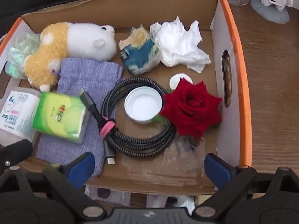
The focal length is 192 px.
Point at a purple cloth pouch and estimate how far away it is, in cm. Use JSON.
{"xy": [88, 74], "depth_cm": 22.9}
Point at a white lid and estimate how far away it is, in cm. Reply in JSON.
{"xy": [143, 105], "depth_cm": 20.7}
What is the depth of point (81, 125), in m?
0.20
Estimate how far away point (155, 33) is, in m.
0.24
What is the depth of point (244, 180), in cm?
7.4
